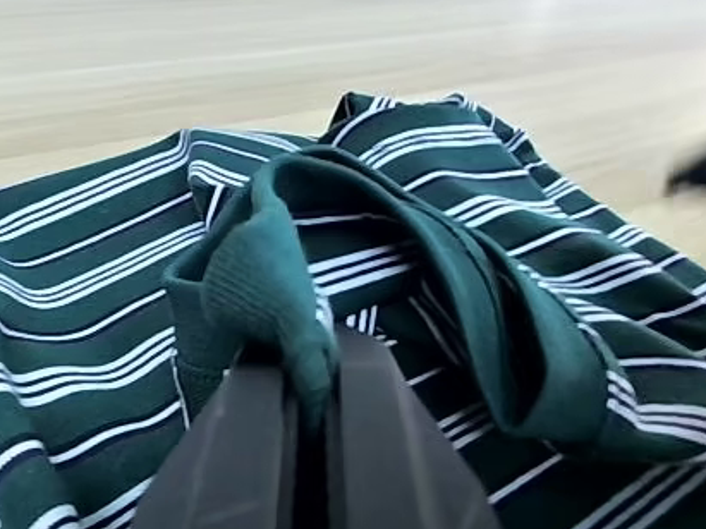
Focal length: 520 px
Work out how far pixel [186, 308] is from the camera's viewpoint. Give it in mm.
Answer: 101
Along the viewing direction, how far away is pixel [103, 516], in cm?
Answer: 10.3
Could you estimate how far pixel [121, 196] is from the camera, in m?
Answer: 0.174
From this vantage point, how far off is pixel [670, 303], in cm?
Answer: 17.2
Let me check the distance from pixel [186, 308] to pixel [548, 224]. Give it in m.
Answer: 0.127
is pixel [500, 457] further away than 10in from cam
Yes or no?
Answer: No
